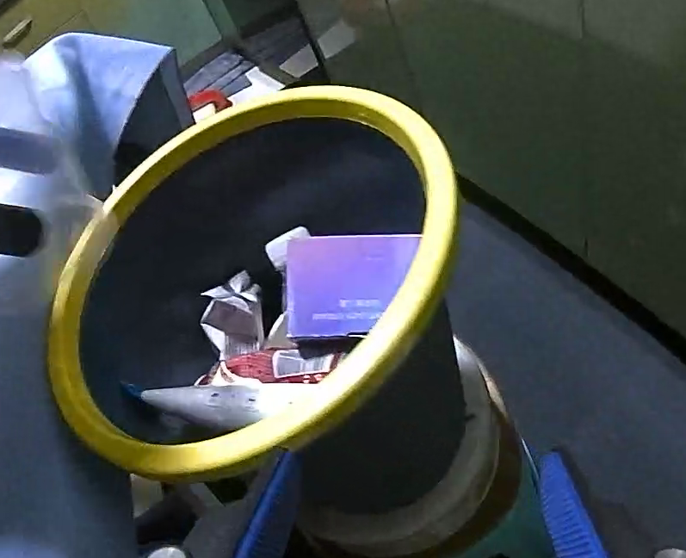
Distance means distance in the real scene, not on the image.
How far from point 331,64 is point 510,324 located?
764mm

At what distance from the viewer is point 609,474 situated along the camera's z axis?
2.414 ft

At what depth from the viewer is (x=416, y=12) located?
78.2cm

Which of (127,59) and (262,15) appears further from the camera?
(262,15)

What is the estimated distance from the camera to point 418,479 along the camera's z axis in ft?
1.24

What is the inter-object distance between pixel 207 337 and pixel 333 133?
0.18 m

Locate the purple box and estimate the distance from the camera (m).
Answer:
(351, 282), 0.282 m

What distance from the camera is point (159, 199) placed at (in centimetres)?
34.4

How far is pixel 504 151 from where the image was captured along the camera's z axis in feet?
2.81

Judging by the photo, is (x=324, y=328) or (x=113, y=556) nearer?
(x=113, y=556)

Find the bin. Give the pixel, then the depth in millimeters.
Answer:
(252, 444), 191 millimeters

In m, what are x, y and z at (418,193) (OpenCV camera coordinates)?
(0.040, -0.047, 0.284)

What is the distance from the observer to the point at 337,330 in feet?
0.91

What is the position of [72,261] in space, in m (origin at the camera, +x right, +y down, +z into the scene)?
(-0.171, -0.015, 0.305)

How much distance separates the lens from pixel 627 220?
674mm

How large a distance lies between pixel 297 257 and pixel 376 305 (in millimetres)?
50

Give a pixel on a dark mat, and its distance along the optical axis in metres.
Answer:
(639, 451), 0.738 metres

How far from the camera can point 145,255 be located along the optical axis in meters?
0.34

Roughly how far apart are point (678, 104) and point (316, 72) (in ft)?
3.57

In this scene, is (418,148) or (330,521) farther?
(330,521)
